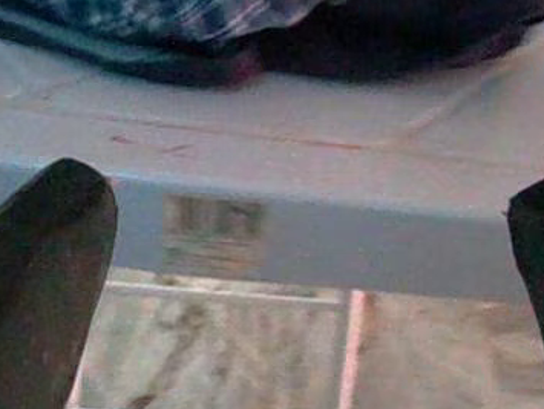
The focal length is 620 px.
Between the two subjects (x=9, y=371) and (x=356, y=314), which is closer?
(x=9, y=371)

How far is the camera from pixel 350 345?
74.9 centimetres

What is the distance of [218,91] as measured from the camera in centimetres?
21.8

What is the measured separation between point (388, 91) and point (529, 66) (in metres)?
0.081

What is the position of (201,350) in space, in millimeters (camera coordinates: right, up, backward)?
(-117, -238, -1038)

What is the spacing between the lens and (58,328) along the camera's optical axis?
7.7 centimetres

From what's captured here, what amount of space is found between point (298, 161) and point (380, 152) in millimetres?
29

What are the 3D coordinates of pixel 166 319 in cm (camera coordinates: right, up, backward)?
(-18.3, -19.7, -108.3)

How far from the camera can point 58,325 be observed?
0.077 metres

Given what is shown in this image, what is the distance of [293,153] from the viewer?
0.196 meters

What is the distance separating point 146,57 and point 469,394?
96.3 cm

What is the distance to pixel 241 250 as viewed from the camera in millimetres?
200

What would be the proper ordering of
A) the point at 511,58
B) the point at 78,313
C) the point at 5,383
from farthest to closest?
the point at 511,58 > the point at 78,313 > the point at 5,383

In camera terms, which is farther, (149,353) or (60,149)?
(149,353)

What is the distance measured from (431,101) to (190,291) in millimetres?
950

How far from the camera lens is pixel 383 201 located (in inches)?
7.51

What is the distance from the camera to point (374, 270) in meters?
0.205

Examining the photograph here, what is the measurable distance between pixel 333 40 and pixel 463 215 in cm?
8.5

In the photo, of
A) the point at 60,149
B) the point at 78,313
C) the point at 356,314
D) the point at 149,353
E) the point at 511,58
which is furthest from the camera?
the point at 149,353

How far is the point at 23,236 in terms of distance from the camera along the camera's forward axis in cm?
7.3

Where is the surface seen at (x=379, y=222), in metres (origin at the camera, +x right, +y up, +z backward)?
(0.033, -0.005, -0.195)

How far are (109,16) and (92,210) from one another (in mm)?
153

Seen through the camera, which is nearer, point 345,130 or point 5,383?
point 5,383
